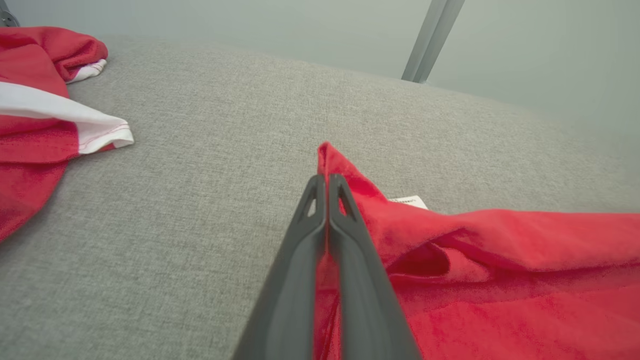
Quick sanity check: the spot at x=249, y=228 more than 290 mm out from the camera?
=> no
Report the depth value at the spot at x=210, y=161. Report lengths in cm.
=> 17.2 cm
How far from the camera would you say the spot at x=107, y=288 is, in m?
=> 0.116 m
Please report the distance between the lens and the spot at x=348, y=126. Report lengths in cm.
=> 22.2 cm
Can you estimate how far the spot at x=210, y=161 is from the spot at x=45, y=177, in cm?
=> 8.7 cm
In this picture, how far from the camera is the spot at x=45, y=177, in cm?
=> 13.9 cm
